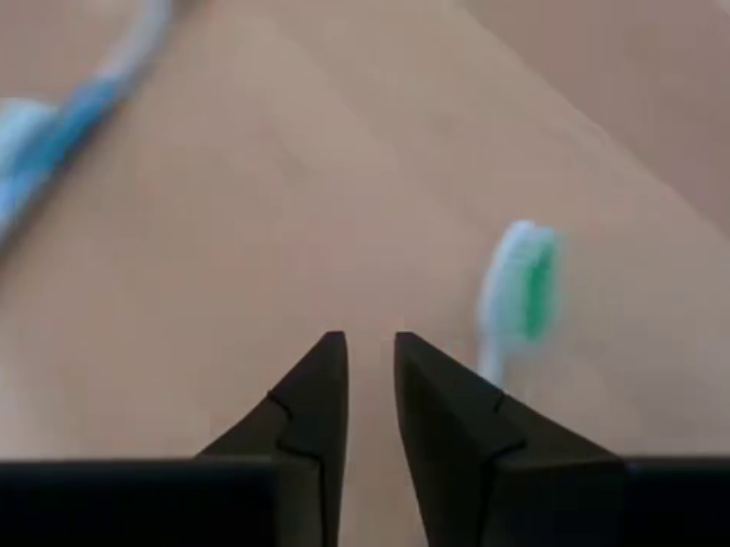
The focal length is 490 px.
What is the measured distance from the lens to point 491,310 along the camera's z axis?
14.0 cm

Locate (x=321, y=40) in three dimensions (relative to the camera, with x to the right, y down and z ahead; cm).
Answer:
(-1.5, -7.9, 16.5)

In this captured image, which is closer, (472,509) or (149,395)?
(472,509)

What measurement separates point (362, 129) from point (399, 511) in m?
0.112

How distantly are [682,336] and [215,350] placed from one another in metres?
0.128

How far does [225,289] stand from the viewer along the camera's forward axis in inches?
5.99

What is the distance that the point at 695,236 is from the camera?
0.447 feet

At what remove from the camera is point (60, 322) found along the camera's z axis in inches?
6.23

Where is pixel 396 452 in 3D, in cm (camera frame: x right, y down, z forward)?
(0.8, 4.9, 13.6)

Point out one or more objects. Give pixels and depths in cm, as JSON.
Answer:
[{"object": "green-and-white toothbrush", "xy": [513, 297], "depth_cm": 14.0}]

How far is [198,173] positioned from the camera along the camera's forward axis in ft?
0.531

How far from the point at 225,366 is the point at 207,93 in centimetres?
9.4

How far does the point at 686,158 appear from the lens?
0.141 meters

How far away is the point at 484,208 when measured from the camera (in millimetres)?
146

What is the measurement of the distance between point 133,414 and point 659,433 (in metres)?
0.146

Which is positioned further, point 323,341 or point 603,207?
point 603,207

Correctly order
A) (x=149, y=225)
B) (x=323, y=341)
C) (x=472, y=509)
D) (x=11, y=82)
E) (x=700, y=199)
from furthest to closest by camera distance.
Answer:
(x=11, y=82), (x=149, y=225), (x=700, y=199), (x=323, y=341), (x=472, y=509)

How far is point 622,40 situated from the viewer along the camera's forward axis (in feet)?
0.493
